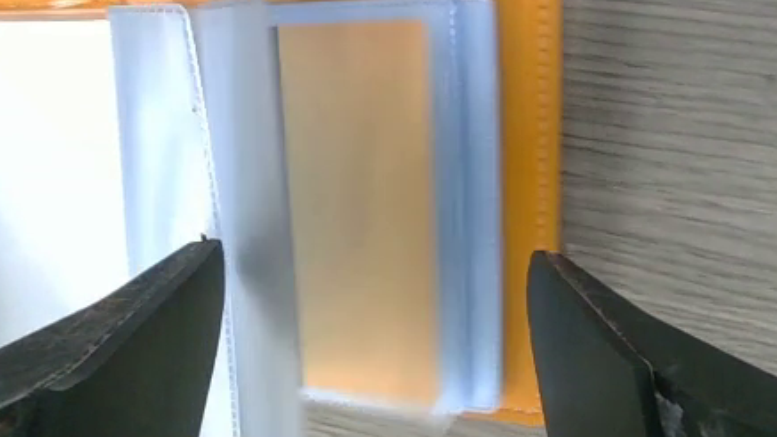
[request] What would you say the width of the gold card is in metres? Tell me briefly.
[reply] 0.030 m wide.
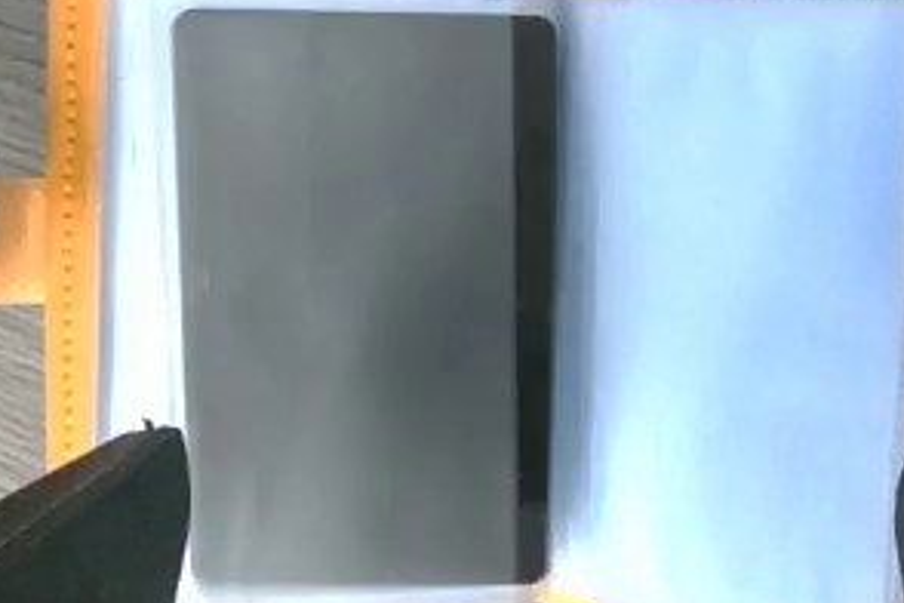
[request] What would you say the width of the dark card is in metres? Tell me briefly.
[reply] 0.052 m wide.
